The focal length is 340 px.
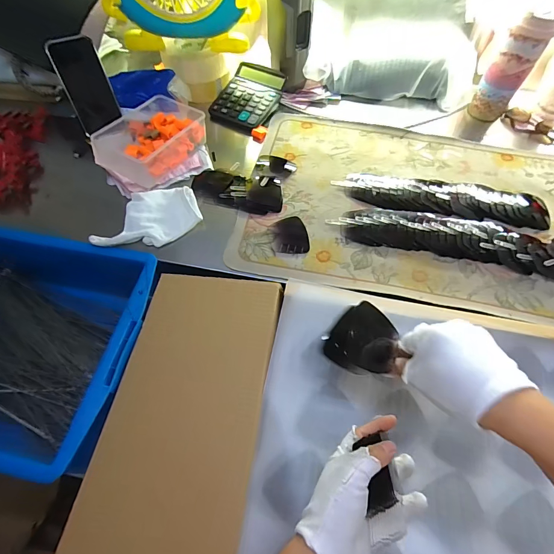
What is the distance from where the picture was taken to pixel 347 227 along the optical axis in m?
0.559

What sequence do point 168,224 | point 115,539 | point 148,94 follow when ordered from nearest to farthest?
1. point 115,539
2. point 168,224
3. point 148,94

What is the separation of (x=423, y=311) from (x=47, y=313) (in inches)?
24.04

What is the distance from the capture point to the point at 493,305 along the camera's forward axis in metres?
0.493

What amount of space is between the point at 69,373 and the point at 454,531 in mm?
561

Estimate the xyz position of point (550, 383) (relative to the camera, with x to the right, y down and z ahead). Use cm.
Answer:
(35.3, 13.7, 44.4)

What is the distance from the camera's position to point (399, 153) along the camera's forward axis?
2.174 ft

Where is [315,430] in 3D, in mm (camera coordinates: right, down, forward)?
(47, 184, 412)

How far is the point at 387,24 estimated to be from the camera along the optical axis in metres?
0.788

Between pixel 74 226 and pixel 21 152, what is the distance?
15.0 cm

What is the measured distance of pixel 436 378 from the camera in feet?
0.995

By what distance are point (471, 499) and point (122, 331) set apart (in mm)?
463

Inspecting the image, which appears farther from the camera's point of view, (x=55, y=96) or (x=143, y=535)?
(x=55, y=96)

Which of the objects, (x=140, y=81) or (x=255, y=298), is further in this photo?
(x=140, y=81)

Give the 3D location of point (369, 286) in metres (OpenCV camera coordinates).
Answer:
(0.134, 0.014, 0.499)

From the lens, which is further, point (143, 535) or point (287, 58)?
point (287, 58)

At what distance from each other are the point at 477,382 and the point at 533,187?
0.524 metres

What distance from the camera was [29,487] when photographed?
1007 mm

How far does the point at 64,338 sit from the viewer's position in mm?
572

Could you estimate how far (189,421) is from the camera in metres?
0.437

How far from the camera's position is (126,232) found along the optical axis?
1.768 ft

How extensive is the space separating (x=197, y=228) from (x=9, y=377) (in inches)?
14.68

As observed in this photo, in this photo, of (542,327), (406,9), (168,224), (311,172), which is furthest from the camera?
(406,9)
